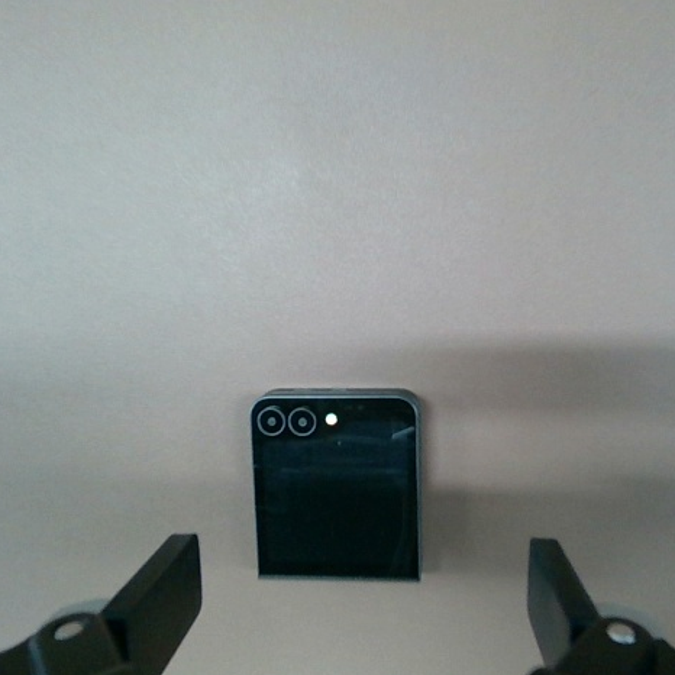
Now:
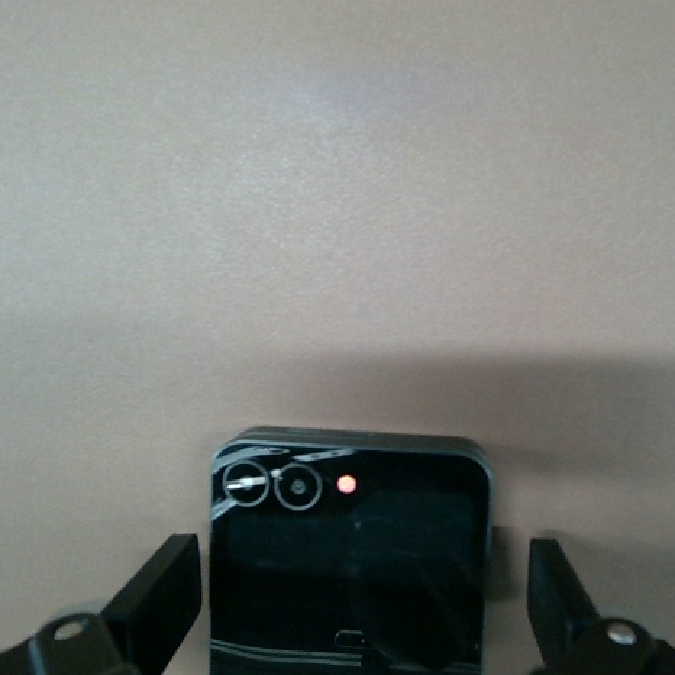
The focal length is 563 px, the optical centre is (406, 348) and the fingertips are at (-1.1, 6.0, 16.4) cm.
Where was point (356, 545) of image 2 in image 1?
[339, 457]
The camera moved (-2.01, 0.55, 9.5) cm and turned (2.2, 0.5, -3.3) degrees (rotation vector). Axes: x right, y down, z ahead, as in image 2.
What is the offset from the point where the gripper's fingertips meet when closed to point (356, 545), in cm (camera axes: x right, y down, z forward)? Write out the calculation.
Same point in image 1: (339, 457)
Lens distortion: small
Without the rotation = (339, 457) rotated by (-2.2, -0.5, 3.3) degrees = (327, 475)
Shift in y = 475 − 545 = -70 px
Pixels from centre = 475 − 348 = 127 px
Depth = (focal length × move down − pixels from centre × move ahead) / shift = (563 × 0.55 − 127 × 9.5) / (-70) = (309.65 − 1206.5) / (-70) = -896.85 / (-70) = 12.8 cm
Right of the camera = (x − centre x) × depth / focal length = (356 − 406) × 12.8 / 563 = -1.1 cm
Down from the camera = (y − centre y) × depth / focal length = (545 − 348) × 12.8 / 563 = 4.5 cm
Offset = (right, down, depth) − fingertips = (-1.1, 4.5, 12.8) − (-1.1, 6.0, 16.4) = (0.0, -1.5, -3.6) cm
Between the fingers? no
